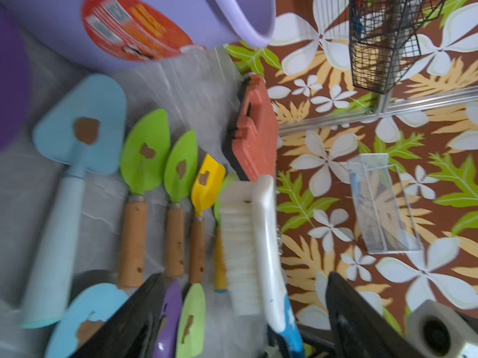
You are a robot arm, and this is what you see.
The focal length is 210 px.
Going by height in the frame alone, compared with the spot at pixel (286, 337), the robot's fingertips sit higher.
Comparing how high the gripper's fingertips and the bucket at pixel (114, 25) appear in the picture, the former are lower.
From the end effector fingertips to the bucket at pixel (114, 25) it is 7.1 in.
